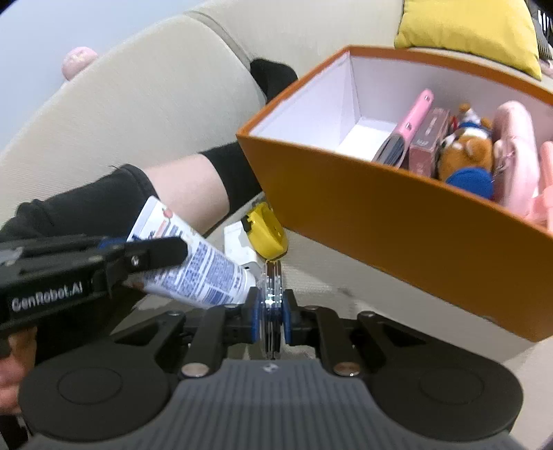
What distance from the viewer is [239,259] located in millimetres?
230

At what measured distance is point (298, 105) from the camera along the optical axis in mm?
228

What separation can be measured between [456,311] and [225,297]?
7.41 inches

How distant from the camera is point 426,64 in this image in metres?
0.20

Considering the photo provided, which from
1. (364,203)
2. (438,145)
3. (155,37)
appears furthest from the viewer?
(155,37)

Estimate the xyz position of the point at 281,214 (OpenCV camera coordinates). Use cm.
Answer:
(1.0, -1.7, 25.3)

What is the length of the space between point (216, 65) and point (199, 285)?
33.2 cm

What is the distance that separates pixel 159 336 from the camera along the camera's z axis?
0.07m

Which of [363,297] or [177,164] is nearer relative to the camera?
[363,297]

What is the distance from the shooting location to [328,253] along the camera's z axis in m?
0.24

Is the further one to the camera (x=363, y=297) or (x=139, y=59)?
(x=139, y=59)

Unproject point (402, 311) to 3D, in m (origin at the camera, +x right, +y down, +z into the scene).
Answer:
(0.106, 0.064, 0.183)

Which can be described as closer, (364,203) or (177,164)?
(364,203)

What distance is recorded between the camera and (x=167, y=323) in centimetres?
7.9

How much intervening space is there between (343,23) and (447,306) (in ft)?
1.95

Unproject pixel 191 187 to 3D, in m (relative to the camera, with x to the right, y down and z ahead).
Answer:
(-0.086, -0.048, 0.269)

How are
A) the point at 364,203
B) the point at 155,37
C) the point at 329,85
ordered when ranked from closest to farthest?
1. the point at 364,203
2. the point at 329,85
3. the point at 155,37

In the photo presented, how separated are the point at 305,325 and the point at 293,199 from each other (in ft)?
0.44

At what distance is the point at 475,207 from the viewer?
9.5 cm

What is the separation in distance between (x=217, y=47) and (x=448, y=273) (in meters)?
0.42

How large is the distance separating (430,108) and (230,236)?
0.26m

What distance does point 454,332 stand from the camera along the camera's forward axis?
0.15 metres

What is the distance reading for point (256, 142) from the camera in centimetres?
17.9
